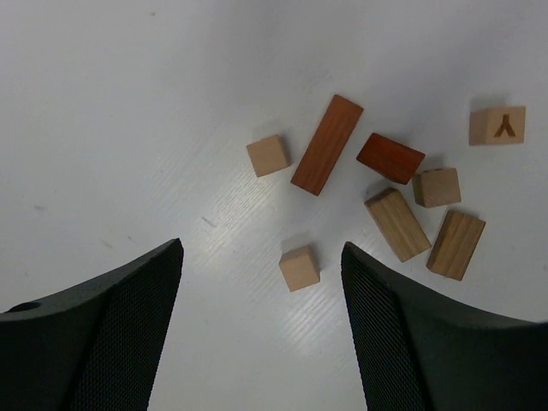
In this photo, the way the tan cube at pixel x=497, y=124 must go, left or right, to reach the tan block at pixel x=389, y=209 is left.
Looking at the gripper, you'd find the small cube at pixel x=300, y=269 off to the right in this shot.
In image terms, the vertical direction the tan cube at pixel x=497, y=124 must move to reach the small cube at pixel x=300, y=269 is down.
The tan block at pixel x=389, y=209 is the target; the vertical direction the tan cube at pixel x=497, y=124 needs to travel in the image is down.
